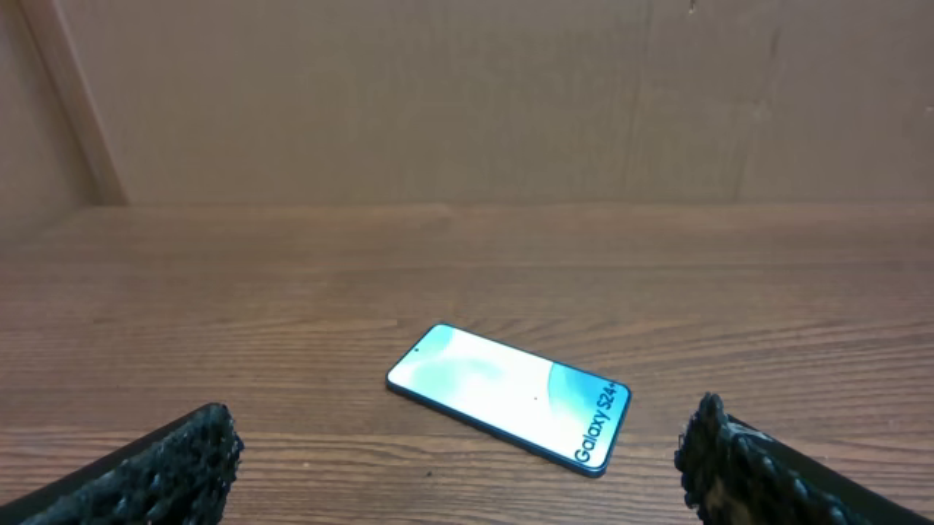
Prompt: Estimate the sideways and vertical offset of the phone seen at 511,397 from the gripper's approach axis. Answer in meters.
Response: Right 0.029 m; down 0.146 m.

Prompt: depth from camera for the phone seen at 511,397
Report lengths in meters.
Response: 0.315 m.

